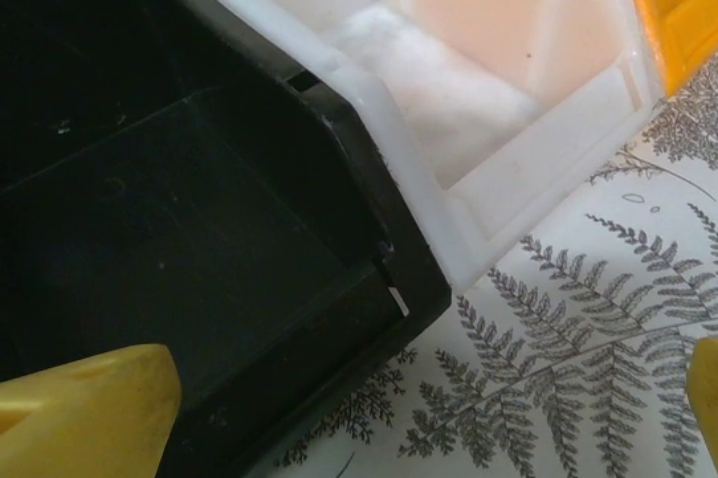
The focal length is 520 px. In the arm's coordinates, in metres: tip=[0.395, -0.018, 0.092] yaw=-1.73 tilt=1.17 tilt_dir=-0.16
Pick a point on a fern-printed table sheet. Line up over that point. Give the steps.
Fern-printed table sheet: at (708, 232)
Going straight down, the gripper lands at: (434, 466)
Offset right in the picture: about 0.110 m
Offset up in the picture: about 0.079 m
Picture right, in the arm's axes = (cos(yaw), sin(yaw)) = (cos(-1.73), sin(-1.73)) = (-0.159, -0.987)
Picture up, in the arm's axes = (-sin(yaw), cos(yaw)) = (0.987, -0.159)
Move = offset right * picture right + offset up * picture up = 0.110 * (-0.159, -0.987) + 0.079 * (0.987, -0.159) = (0.060, -0.121) m
Target = tip + move = (0.395, -0.018) + (0.060, -0.121) = (0.455, -0.139) m
Length of the move = sqrt(0.060^2 + (-0.121)^2) = 0.135 m
Lined up already (within 0.02 m)? 0.135 >= 0.02, so no
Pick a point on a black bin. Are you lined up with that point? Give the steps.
Black bin: at (202, 203)
Going straight down, the gripper lands at: (434, 466)
Offset right in the picture: about -0.092 m
Offset up in the picture: about 0.095 m
Picture right, in the arm's axes = (cos(yaw), sin(yaw)) = (cos(-1.73), sin(-1.73)) = (-0.159, -0.987)
Picture up, in the arm's axes = (-sin(yaw), cos(yaw)) = (0.987, -0.159)
Move = offset right * picture right + offset up * picture up = -0.092 * (-0.159, -0.987) + 0.095 * (0.987, -0.159) = (0.108, 0.076) m
Target = tip + move = (0.395, -0.018) + (0.108, 0.076) = (0.503, 0.058) m
Length of the move = sqrt(0.108^2 + 0.076^2) = 0.132 m
Lined up (within 0.02 m)? 0.132 >= 0.02, so no
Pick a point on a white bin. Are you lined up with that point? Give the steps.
White bin: at (474, 27)
Going straight down, the gripper lands at: (434, 466)
Offset right in the picture: about 0.024 m
Offset up in the picture: about 0.187 m
Picture right, in the arm's axes = (cos(yaw), sin(yaw)) = (cos(-1.73), sin(-1.73)) = (-0.159, -0.987)
Picture up, in the arm's axes = (-sin(yaw), cos(yaw)) = (0.987, -0.159)
Move = offset right * picture right + offset up * picture up = 0.024 * (-0.159, -0.987) + 0.187 * (0.987, -0.159) = (0.181, -0.053) m
Target = tip + move = (0.395, -0.018) + (0.181, -0.053) = (0.576, -0.071) m
Length of the move = sqrt(0.181^2 + (-0.053)^2) = 0.189 m
Lined up (within 0.02 m)? 0.189 >= 0.02, so no
